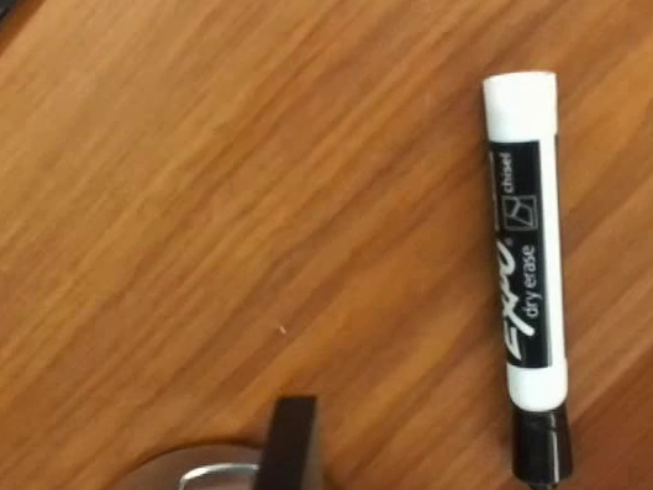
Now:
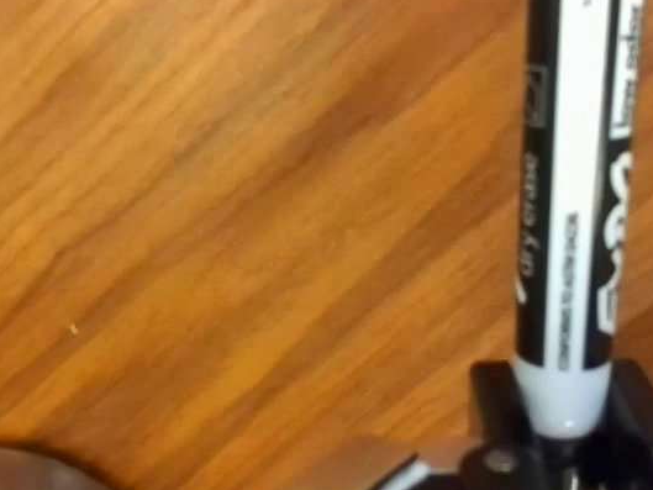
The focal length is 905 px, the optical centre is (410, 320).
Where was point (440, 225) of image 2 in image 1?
[589, 208]
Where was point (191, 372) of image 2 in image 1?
[383, 356]
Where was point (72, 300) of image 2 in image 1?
[282, 304]
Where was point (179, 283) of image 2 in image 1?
[376, 279]
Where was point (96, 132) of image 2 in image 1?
[312, 158]
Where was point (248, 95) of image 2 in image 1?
[438, 117]
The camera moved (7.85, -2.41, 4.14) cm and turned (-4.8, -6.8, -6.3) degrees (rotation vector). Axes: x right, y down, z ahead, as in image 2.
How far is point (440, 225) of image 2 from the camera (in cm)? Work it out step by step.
Match in image 1: (589, 208)
Lens distortion: small
Corrected for the turn = (589, 208) rotated by (4.8, 6.8, 6.3) degrees = (723, 153)
Disparity in x = 723 - 440 = 283 px
Pixels from centre = 723 - 410 = 313 px
Depth = (focal length × move right - pixels from centre × move ahead) / disparity = (905 × 7.85 - 313 × 4.14) / 283 = (7104.25 - 1295.82) / 283 = 5808.43 / 283 = 20.5 cm
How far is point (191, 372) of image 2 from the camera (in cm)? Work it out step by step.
Match in image 1: (383, 356)
Lens distortion: small
Corrected for the turn = (383, 356) rotated by (4.8, 6.8, 6.3) degrees = (491, 283)
Disparity in x = 491 - 191 = 300 px
Pixels from centre = 491 - 410 = 81 px
Depth = (focal length × move right - pixels from centre × move ahead) / disparity = (905 × 7.85 - 81 × 4.14) / 300 = (7104.25 - 335.34) / 300 = 6768.91 / 300 = 22.6 cm
